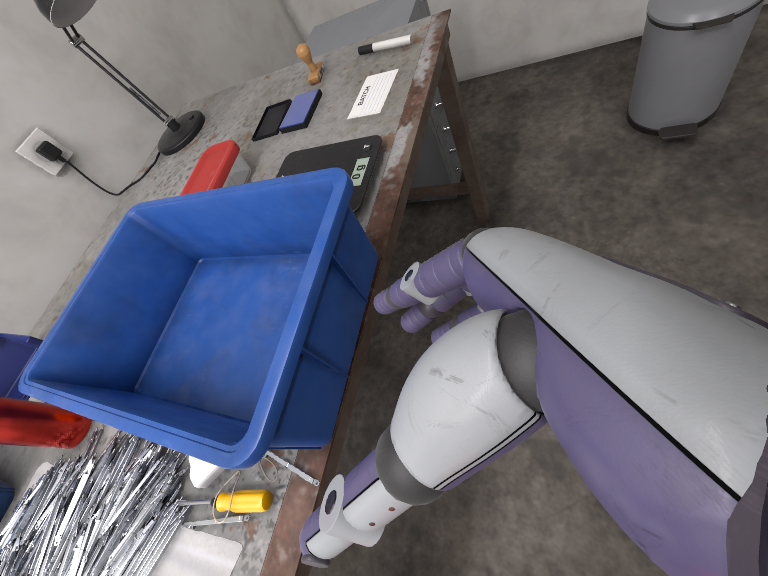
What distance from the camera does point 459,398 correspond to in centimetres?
8.1

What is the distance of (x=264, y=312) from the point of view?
51.7 centimetres

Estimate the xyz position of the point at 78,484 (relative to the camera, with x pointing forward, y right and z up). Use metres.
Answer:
(0.509, -0.457, -0.294)

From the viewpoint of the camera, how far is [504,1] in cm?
138.2

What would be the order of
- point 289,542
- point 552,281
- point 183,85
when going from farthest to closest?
point 183,85, point 289,542, point 552,281

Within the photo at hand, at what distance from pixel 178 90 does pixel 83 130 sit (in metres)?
0.355

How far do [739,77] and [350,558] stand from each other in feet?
6.329

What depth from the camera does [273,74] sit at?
3.099 feet

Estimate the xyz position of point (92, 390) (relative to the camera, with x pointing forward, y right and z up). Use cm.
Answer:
(45.8, -39.2, -13.8)

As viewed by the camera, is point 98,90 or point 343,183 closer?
point 343,183

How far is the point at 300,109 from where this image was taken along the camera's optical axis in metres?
0.754

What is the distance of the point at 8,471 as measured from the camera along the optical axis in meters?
0.603

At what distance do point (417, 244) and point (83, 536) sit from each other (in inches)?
45.69

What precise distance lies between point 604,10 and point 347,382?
5.790ft

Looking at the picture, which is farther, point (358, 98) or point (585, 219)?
point (585, 219)

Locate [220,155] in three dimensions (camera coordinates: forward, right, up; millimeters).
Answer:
(695, -334, 271)

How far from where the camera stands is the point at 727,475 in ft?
0.137

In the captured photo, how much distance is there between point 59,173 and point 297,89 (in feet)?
2.215

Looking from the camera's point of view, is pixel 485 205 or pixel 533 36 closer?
pixel 485 205

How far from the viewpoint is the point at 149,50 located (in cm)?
108.5

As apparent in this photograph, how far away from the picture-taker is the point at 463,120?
907 mm

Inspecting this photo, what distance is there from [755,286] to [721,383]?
1.199 m

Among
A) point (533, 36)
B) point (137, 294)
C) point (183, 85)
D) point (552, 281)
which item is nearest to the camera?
point (552, 281)
